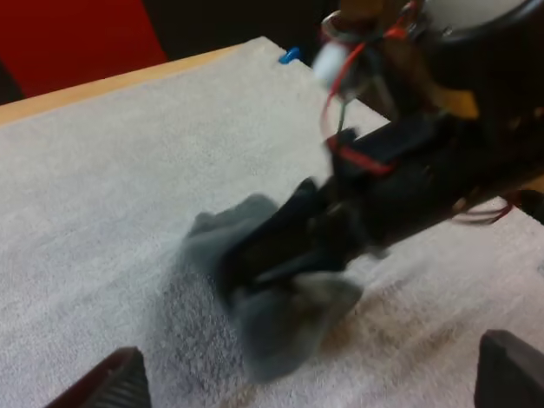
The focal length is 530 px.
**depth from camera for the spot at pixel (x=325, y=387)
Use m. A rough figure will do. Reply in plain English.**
It's about 0.44 m away.

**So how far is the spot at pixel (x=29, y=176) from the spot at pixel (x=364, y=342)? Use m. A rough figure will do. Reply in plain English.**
~0.37 m

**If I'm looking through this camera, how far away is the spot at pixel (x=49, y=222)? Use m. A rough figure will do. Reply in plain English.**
That's 0.51 m.

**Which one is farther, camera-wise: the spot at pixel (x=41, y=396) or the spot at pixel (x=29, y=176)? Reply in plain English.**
The more distant is the spot at pixel (x=29, y=176).

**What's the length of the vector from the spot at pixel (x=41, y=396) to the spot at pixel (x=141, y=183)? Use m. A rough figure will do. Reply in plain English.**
They're about 0.24 m apart.

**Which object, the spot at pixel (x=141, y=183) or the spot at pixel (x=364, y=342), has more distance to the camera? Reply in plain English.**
The spot at pixel (x=141, y=183) is more distant.

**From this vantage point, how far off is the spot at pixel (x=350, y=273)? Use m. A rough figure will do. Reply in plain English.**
The camera is 0.53 m from the spot at pixel (x=350, y=273).

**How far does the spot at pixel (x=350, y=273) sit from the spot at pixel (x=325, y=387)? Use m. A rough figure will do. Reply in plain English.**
Approximately 0.13 m.

